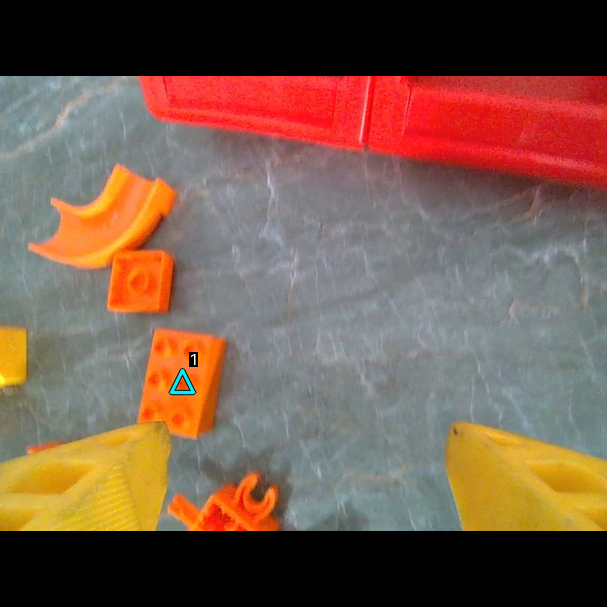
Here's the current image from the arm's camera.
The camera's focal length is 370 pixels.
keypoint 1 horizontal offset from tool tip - 60 mm to the left
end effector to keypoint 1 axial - 74 mm
